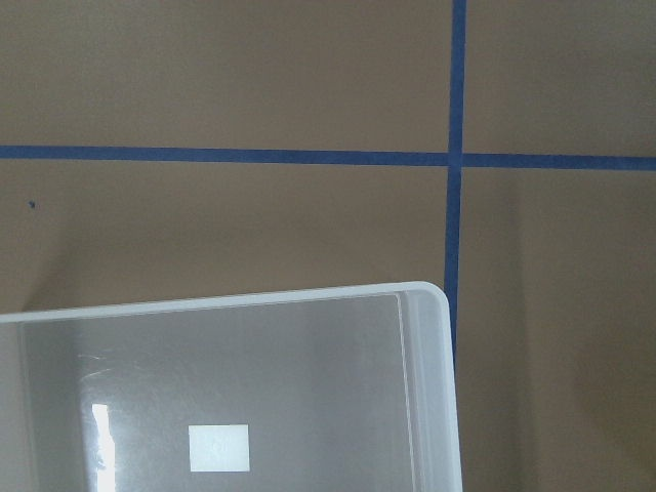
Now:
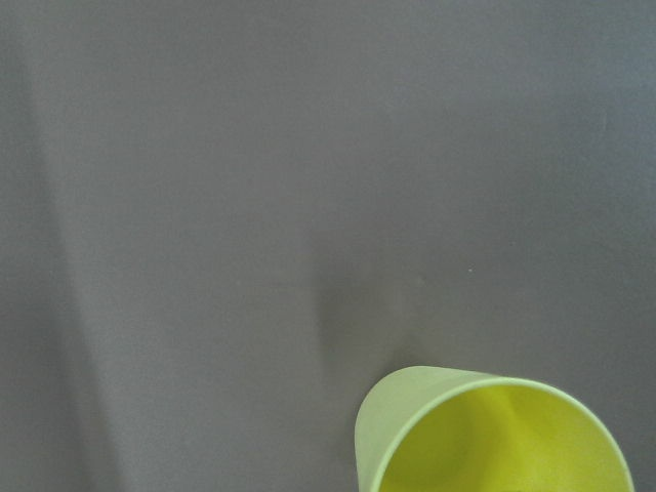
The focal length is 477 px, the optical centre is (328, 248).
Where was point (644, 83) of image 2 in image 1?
out of view
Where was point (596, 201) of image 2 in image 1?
out of view
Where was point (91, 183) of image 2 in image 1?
[558, 298]
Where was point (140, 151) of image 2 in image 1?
[590, 283]
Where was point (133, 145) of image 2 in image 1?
[587, 278]
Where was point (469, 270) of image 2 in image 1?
out of view
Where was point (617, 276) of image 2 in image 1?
out of view
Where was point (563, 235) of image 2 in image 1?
out of view
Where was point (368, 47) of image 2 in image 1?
out of view
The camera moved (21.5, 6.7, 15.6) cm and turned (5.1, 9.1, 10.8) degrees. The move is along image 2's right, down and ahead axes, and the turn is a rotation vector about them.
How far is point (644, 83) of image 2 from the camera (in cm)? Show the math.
Same point in image 1: out of view, so can't triangulate
Estimated depth ~ 23.2 cm
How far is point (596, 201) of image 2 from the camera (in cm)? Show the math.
Same point in image 1: out of view, so can't triangulate
Estimated depth ~ 22.5 cm
